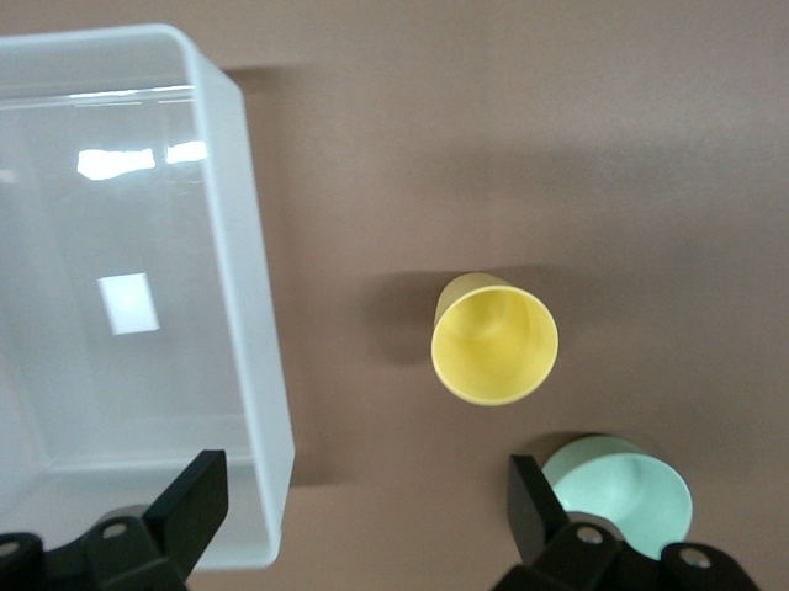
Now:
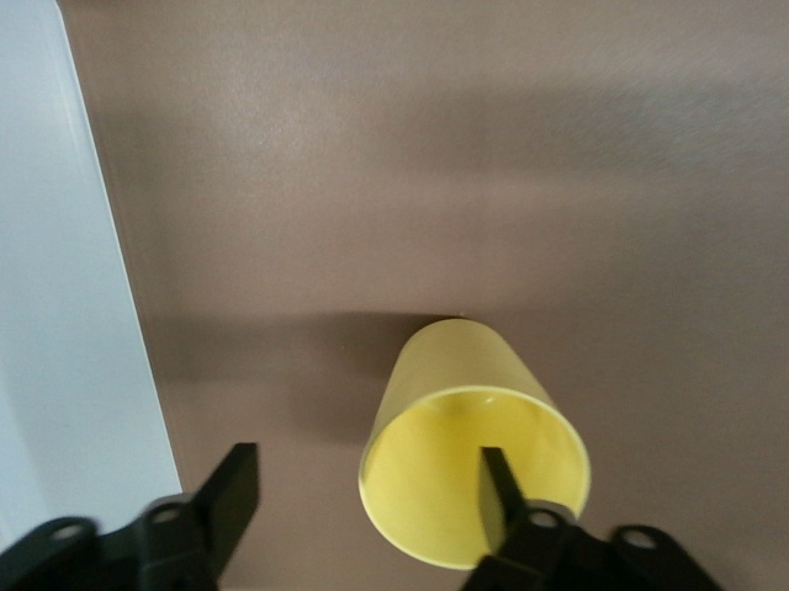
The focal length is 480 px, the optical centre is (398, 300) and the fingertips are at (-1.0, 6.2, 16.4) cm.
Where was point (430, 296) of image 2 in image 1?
[457, 259]
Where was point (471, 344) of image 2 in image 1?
[487, 278]
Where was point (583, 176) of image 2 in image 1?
[547, 188]
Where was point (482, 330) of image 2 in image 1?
[492, 277]
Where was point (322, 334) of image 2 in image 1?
[388, 287]
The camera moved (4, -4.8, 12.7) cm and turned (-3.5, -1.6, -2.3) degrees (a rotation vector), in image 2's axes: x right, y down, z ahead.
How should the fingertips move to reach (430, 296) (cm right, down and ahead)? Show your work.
In image 1: (457, 259)
Lens distortion: small
Without the rotation = (457, 259) rotated by (3.5, 1.6, 2.3) degrees = (473, 232)
Disparity in y = 232 - 296 = -64 px
Pixels from centre = 232 - 300 = -68 px
Depth = (focal length * move down - pixels from centre * move ahead) / disparity = (480 * (-4.8) - (-68) * 12.7) / (-64) = (-2304 - (-863.6)) / (-64) = -1440.4 / (-64) = 22.5 cm
Right of the camera = (x - centre x) * depth / focal length = (430 - 398) * 22.5 / 480 = 1.5 cm
Down from the camera = (y - centre y) * depth / focal length = (296 - 300) * 22.5 / 480 = -0.2 cm
Offset = (right, down, depth) - fingertips = (1.5, -0.2, 22.5) - (-1.0, 6.2, 16.4) = (2.5, -6.4, 6.1) cm
Would the fingertips close on that exact spot? no
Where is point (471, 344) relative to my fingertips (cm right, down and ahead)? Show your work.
In image 1: (487, 278)
Lens distortion: small
Without the rotation = (487, 278) rotated by (3.5, 1.6, 2.3) degrees = (503, 252)
Disparity in y = 252 - 344 = -92 px
Pixels from centre = 252 - 300 = -48 px
Depth = (focal length * move down - pixels from centre * move ahead) / disparity = (480 * (-4.8) - (-48) * 12.7) / (-92) = (-2304 - (-609.6)) / (-92) = -1694.4 / (-92) = 18.4 cm
Right of the camera = (x - centre x) * depth / focal length = (471 - 398) * 18.4 / 480 = 2.8 cm
Down from the camera = (y - centre y) * depth / focal length = (344 - 300) * 18.4 / 480 = 1.7 cm
Offset = (right, down, depth) - fingertips = (2.8, 1.7, 18.4) - (-1.0, 6.2, 16.4) = (3.8, -4.5, 2.0) cm
Would the fingertips close on that exact spot? no
